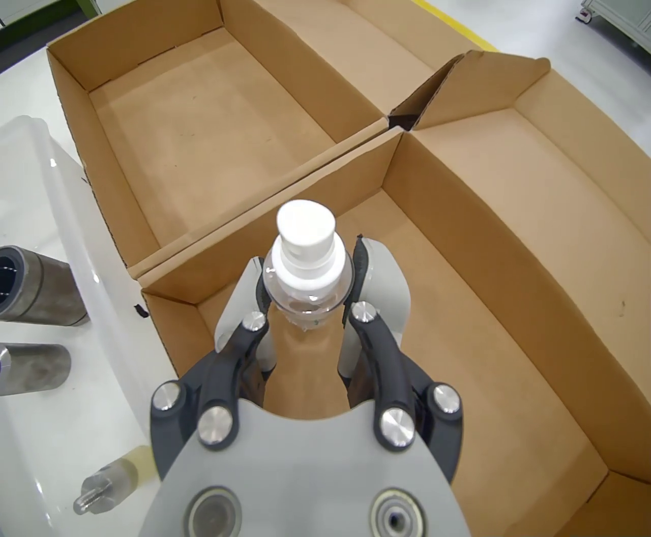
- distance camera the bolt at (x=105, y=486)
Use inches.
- approximately 4.9 in
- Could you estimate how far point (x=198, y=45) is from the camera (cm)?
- approximately 30.2 cm
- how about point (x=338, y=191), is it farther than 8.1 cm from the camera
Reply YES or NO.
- YES
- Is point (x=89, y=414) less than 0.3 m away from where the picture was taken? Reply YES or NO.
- YES
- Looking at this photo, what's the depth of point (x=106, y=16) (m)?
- approximately 0.233 m
